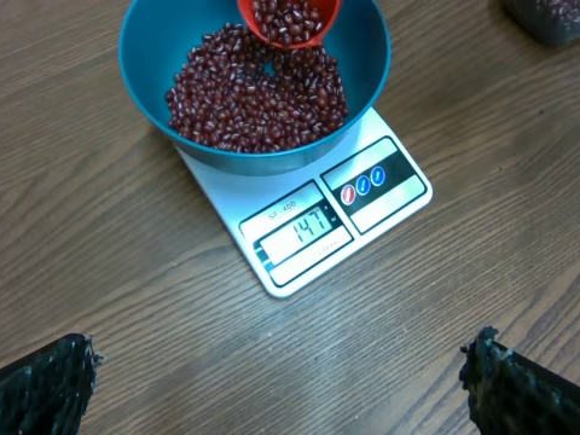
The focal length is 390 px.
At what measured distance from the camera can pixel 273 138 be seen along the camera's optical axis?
269 mm

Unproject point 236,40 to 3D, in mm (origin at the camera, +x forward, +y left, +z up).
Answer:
(304, 42, 138)

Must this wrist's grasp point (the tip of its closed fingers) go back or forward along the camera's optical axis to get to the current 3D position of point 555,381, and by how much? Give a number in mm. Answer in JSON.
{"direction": "back", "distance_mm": 24}

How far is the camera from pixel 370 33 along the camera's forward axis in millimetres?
262

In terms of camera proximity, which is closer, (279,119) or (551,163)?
(279,119)

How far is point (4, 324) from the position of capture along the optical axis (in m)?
0.27

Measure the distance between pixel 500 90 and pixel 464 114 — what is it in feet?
0.15

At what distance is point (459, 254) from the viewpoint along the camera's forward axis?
306mm

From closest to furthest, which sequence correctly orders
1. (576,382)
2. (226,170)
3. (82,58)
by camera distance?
(226,170) < (576,382) < (82,58)

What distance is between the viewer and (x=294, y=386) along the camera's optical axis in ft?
0.88

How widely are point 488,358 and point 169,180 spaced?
0.28 meters

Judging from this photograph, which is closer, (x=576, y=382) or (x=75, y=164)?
(x=576, y=382)

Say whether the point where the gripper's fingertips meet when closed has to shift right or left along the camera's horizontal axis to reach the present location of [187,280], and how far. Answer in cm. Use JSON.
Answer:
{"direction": "left", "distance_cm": 7.4}

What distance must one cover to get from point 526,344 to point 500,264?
61 mm

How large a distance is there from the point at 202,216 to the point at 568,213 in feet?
0.98

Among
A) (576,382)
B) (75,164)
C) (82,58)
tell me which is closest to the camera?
(576,382)

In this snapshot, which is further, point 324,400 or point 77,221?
point 77,221

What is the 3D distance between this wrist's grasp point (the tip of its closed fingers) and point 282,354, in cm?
19.1

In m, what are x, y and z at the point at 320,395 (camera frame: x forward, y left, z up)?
(0.267, -0.021, -0.122)

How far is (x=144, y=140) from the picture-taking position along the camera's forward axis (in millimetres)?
330

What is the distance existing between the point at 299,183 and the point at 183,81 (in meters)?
0.12

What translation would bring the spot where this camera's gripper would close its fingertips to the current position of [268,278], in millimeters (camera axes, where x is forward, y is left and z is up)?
(182, 13, -9)

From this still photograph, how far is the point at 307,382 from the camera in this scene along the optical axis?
270mm

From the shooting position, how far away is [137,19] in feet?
0.80

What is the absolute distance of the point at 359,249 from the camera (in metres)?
0.30

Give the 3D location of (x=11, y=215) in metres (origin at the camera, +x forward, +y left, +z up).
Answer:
(0.303, 0.218, 0.001)

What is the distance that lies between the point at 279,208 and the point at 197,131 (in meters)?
0.08
